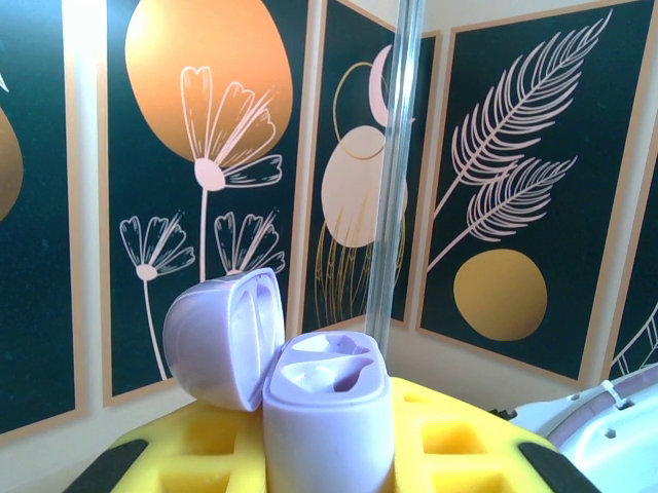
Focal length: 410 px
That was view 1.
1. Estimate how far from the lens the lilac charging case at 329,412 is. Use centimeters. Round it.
6 cm.
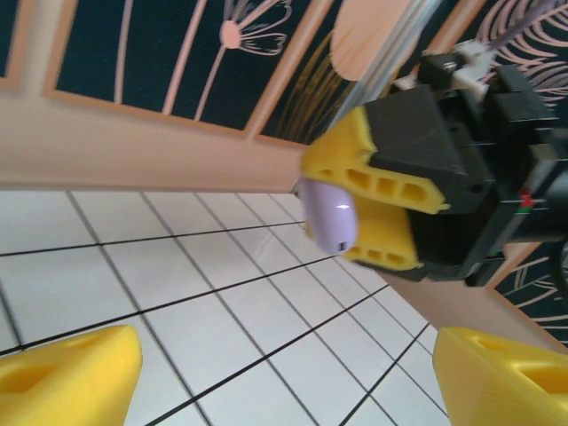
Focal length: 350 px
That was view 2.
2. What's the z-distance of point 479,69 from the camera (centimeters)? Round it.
21 cm.
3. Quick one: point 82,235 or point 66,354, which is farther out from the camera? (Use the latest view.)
Point 82,235.
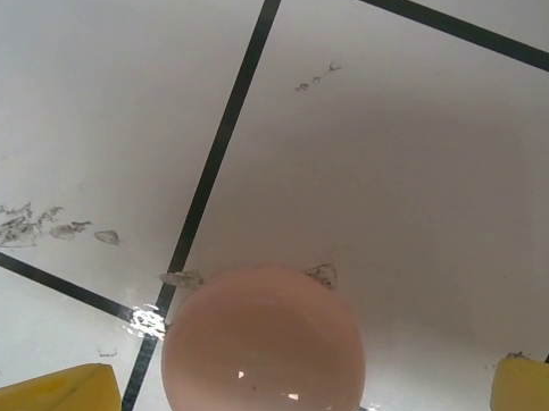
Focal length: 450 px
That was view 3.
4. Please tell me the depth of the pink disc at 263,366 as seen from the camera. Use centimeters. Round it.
10 cm.
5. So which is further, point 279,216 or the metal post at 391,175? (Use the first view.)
The metal post at 391,175.
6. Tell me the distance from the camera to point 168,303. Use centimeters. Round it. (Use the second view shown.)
37 cm.
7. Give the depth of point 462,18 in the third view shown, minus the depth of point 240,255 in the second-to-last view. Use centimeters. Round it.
-41 cm.
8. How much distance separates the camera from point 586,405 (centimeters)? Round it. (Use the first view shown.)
22 cm.
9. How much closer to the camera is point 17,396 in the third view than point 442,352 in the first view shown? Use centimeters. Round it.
79 cm.
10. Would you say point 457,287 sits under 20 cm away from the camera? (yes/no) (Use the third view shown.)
Yes.
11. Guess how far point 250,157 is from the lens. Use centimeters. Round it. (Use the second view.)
69 cm.
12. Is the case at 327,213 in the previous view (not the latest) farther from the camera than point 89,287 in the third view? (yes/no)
Yes.
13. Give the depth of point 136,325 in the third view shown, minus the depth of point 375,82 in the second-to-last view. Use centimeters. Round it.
-64 cm.
